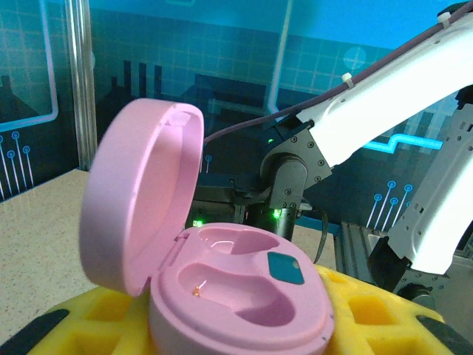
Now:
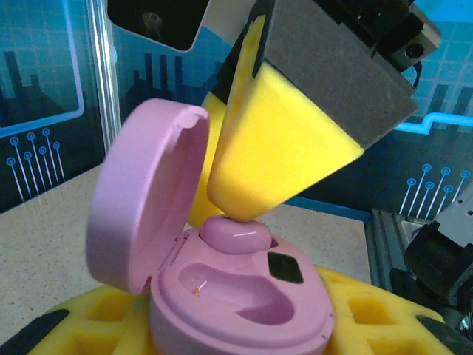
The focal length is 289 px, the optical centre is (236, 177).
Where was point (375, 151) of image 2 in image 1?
[345, 167]
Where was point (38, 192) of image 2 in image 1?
[3, 198]
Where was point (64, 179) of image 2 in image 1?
[33, 184]
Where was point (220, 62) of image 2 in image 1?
[200, 74]
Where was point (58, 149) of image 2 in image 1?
[28, 154]
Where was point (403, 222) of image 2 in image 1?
[369, 235]
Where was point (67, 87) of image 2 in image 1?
[41, 90]
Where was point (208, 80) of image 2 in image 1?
[187, 91]
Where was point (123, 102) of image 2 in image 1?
[100, 108]
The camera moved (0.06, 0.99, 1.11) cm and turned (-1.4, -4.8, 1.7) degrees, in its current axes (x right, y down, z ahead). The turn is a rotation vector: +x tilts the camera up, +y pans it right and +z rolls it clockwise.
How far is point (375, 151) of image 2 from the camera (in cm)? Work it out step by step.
Same point in image 1: (345, 167)
Lens distortion: small
Corrected for the turn = (345, 167) rotated by (1.4, 4.8, -1.7) degrees = (373, 156)
Shift in y = 156 - 151 = 5 px, too small to triangulate
Depth by eye ≈ 63.2 cm
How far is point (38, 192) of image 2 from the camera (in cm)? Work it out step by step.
Same point in image 1: (3, 198)
Lens distortion: small
Corrected for the turn = (3, 198) rotated by (1.4, 4.8, -1.7) degrees = (41, 196)
Shift in y = 196 - 192 = 4 px, too small to triangulate
Depth by eye ≈ 66.6 cm
